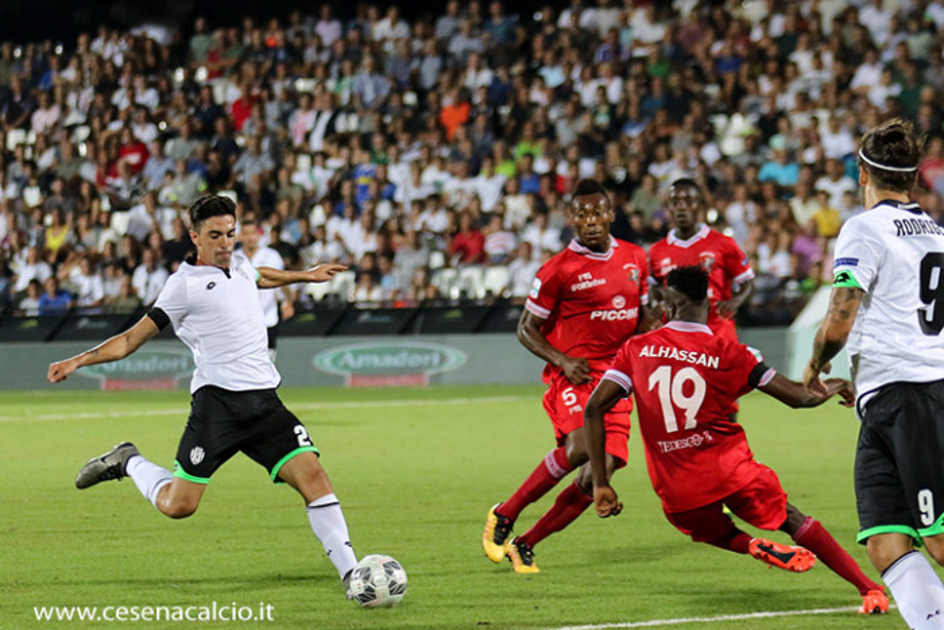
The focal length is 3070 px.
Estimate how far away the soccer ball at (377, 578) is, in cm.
1456.6
